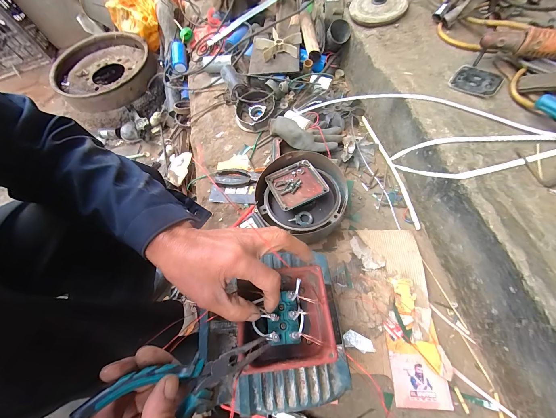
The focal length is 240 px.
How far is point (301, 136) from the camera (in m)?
0.593
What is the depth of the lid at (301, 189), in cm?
53.2
